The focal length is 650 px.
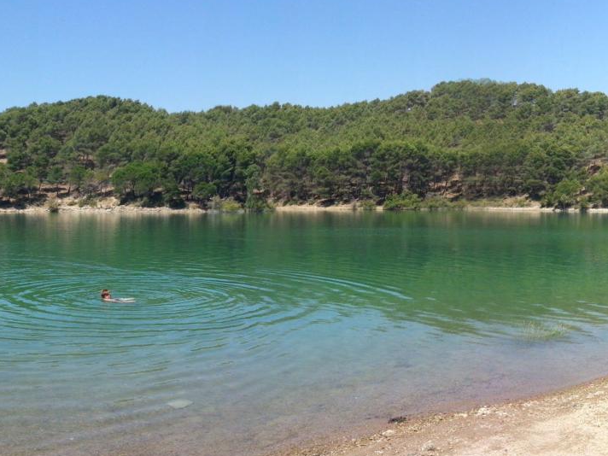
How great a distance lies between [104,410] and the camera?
12341mm

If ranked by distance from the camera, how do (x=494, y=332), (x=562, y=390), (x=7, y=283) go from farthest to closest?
(x=7, y=283) → (x=494, y=332) → (x=562, y=390)

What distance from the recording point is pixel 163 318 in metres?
21.1

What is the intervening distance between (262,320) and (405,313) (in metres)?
5.01

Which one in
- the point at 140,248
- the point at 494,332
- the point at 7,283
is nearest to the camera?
the point at 494,332

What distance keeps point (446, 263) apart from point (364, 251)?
848 cm

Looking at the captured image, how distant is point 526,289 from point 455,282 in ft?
11.0

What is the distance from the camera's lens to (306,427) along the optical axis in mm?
11369

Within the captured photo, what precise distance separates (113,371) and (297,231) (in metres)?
52.1

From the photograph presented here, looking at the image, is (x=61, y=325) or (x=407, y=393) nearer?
(x=407, y=393)

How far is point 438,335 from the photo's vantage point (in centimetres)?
1884

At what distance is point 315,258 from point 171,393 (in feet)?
88.4

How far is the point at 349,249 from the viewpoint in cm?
4613

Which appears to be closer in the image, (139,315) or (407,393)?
(407,393)

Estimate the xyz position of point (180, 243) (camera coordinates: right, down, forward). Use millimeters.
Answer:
(-9749, 1258, 52002)

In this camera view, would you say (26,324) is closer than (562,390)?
No

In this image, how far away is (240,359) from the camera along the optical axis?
16.1m

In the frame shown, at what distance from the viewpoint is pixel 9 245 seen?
5100cm

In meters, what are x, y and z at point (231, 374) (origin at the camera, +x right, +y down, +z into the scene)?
(-1.63, 3.32, 14.76)

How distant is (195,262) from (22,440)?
26814 mm

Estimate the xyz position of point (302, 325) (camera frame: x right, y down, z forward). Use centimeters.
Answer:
(-3, 306, 2031)

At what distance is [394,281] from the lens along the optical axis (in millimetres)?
30165

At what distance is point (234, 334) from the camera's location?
18.9 m
